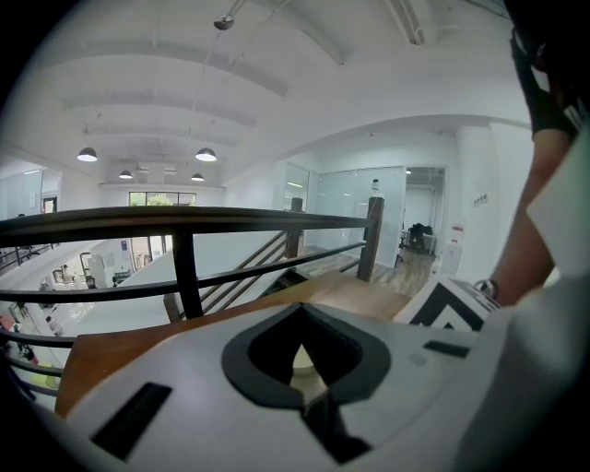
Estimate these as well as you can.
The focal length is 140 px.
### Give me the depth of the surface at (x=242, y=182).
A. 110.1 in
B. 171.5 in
B

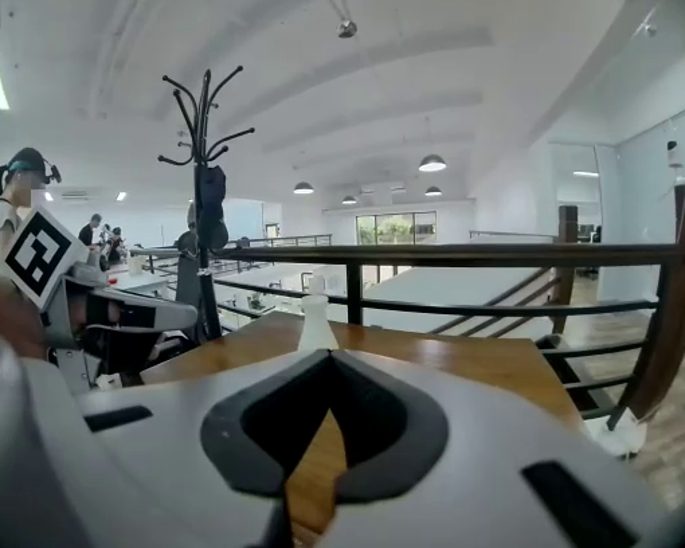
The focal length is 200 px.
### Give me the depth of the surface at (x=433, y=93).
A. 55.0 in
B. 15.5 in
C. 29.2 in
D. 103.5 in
D

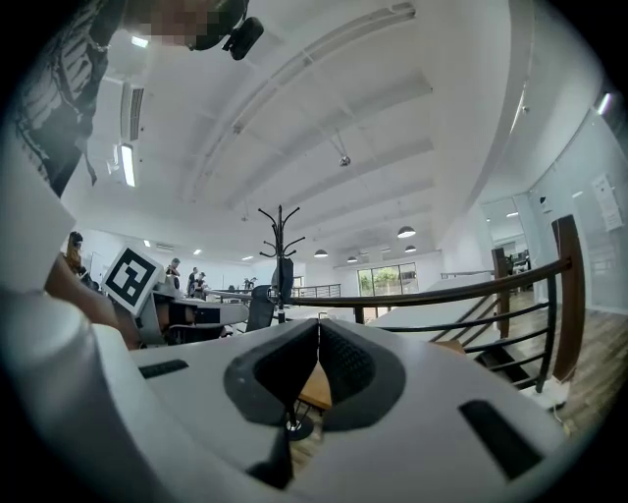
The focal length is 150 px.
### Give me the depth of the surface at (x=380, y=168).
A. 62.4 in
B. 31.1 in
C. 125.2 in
C

